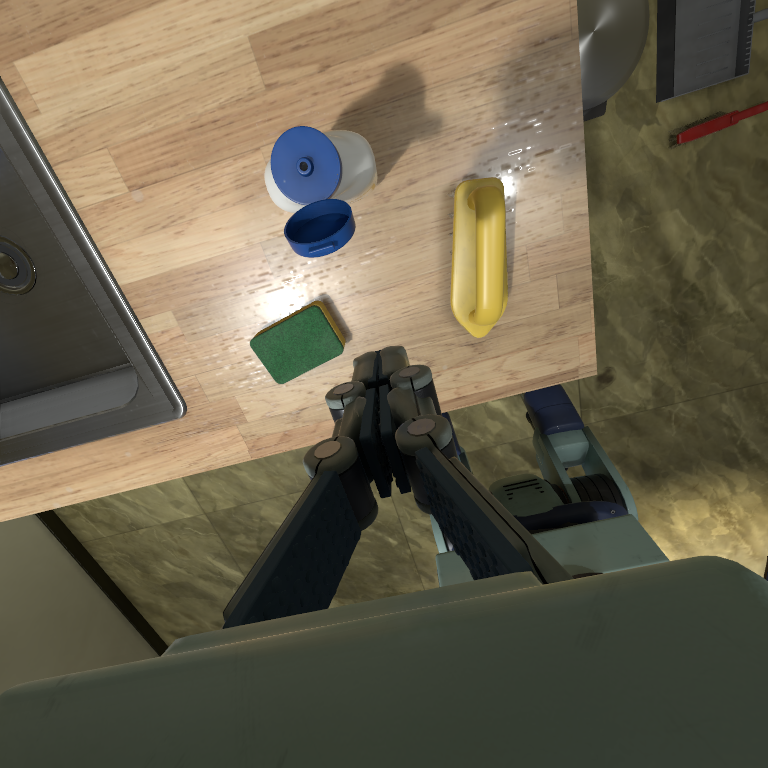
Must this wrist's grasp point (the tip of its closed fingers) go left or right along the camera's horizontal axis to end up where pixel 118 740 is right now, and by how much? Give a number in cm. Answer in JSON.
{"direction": "left", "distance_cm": 2.8}

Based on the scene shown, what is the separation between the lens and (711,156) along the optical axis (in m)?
1.194

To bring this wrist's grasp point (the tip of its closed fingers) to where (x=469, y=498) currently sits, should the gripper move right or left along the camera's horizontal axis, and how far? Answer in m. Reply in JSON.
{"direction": "right", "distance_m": 0.017}

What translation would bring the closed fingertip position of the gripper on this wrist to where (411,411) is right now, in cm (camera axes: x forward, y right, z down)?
(-4.6, 0.8, 0.7)

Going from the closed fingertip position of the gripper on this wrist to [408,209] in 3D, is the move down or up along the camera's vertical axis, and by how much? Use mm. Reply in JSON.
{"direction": "up", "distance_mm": 190}

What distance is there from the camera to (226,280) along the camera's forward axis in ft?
1.479

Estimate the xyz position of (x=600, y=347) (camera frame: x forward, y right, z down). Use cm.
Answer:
(145.7, 80.9, -13.6)

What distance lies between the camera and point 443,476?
90 millimetres

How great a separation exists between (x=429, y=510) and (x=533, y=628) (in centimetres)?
7.5

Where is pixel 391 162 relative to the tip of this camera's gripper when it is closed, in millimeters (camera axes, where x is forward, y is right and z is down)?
(231, 7, -230)

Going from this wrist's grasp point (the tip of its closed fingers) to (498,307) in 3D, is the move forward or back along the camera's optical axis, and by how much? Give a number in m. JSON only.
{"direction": "forward", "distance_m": 0.213}

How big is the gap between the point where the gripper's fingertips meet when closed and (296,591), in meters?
0.098

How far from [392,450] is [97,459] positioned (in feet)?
1.995

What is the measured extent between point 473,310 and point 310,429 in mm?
269

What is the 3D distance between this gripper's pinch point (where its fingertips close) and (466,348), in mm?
337

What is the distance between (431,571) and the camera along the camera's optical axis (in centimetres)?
196.1

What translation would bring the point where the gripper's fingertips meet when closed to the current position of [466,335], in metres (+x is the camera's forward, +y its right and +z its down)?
(0.311, 0.101, -0.062)

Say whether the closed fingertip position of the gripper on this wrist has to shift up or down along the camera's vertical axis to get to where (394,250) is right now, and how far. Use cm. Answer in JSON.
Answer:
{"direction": "up", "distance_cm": 15.2}

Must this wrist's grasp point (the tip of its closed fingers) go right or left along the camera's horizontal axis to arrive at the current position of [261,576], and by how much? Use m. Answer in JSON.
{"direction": "left", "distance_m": 0.025}

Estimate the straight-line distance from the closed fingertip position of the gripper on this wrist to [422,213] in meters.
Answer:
0.316
